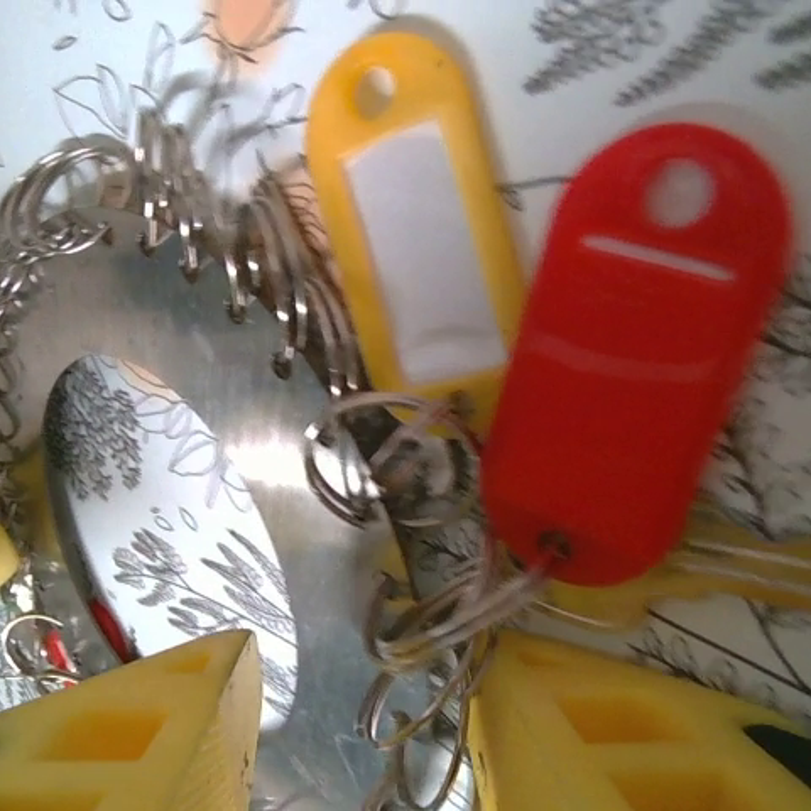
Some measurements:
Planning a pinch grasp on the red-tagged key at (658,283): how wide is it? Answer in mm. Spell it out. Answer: twenty-two millimetres
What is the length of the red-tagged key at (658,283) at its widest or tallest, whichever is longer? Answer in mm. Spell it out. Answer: forty-four millimetres
